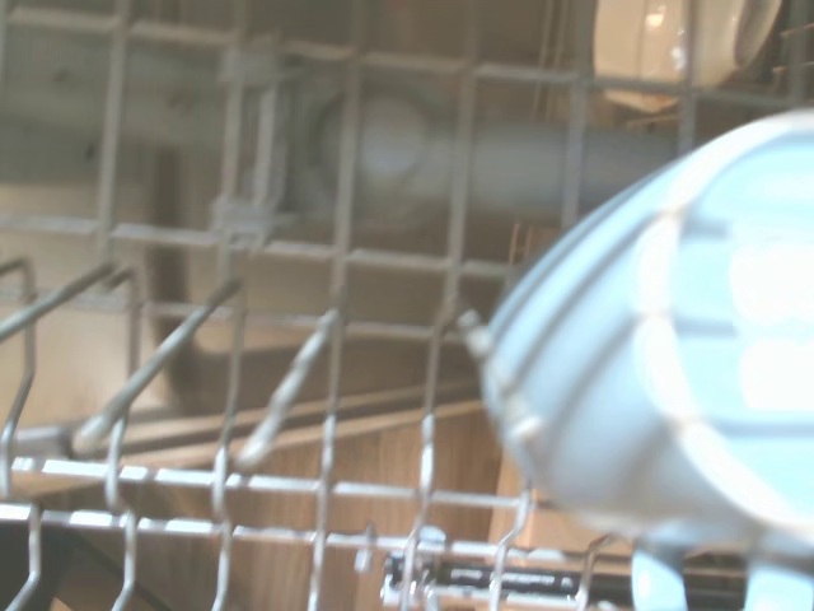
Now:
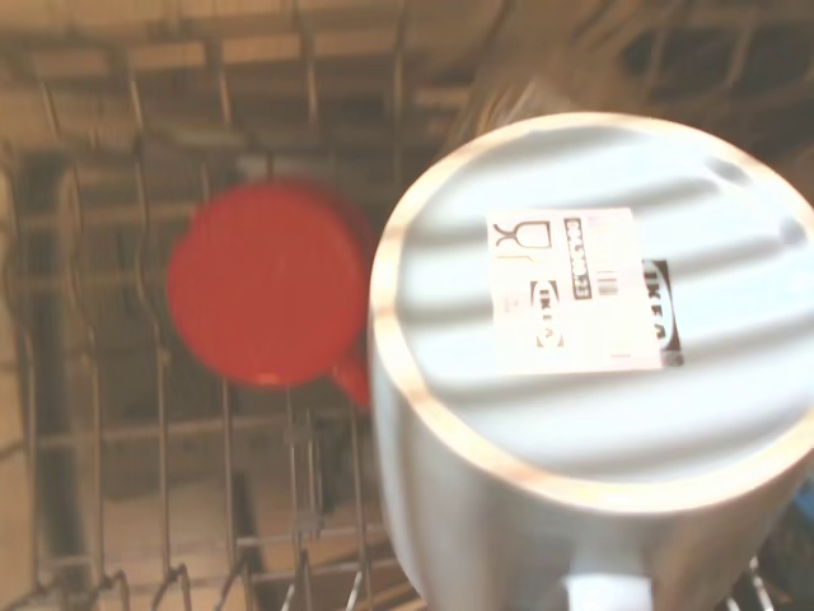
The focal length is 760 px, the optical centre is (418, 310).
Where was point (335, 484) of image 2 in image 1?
[314, 168]
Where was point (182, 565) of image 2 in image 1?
[33, 259]
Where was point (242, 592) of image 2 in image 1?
[128, 323]
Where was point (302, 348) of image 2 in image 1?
out of view
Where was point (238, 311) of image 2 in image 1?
out of view
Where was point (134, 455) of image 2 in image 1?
out of view
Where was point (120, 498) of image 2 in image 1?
out of view
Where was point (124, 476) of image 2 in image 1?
out of view
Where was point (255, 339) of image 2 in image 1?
out of view
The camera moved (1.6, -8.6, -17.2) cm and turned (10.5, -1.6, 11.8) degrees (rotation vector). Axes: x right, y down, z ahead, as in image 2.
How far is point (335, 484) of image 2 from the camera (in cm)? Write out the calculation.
Match in image 1: (314, 168)
Lens distortion: small
With the camera's turn undone = (314, 168) rotated by (-10.5, 1.6, -11.8) degrees = (325, 330)
Shift in y = 330 - 484 = -154 px
Pixels from centre = 330 - 310 = 20 px
Depth = (focal length · move down - pixels from centre · move ahead) / shift = (760 · (-8.6) - 20 · (-17.2)) / (-154) = (-6536 - (-344)) / (-154) = -6192 / (-154) = 40.2 cm
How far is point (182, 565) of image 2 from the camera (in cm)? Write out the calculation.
Match in image 1: (33, 259)
Lens distortion: small
With the camera's turn undone = (33, 259) rotated by (-10.5, 1.6, -11.8) degrees = (66, 476)
Shift in x = 66 - 182 = -116 px
Pixels from centre = 66 - 418 = -352 px
Depth = (focal length · move right - pixels from centre · move ahead) / shift = (760 · 1.6 - (-352) · (-17.2)) / (-116) = (1216 - 6054.4) / (-116) = -4838.4 / (-116) = 41.7 cm
